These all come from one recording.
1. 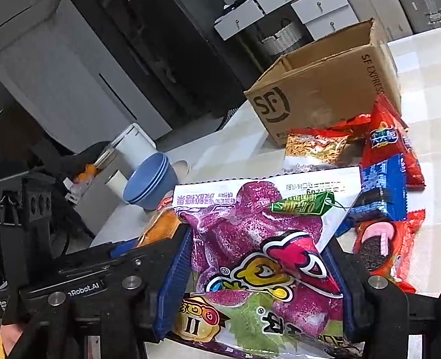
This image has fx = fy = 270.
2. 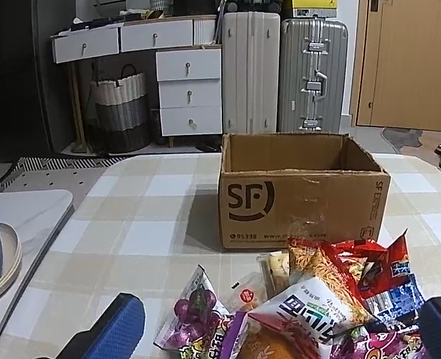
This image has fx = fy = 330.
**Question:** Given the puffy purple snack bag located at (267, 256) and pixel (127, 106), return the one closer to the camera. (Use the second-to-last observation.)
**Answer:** The puffy purple snack bag located at (267, 256)

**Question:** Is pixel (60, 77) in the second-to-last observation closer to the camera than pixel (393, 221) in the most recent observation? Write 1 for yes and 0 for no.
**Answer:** 0

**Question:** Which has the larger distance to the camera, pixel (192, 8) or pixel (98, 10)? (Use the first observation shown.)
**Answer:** Pixel (98, 10)

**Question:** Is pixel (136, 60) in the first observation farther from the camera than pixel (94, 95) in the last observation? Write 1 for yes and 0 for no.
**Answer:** 1

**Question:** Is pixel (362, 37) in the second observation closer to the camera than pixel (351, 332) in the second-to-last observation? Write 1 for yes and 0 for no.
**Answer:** 0

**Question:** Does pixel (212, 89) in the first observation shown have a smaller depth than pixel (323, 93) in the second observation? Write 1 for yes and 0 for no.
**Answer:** 0

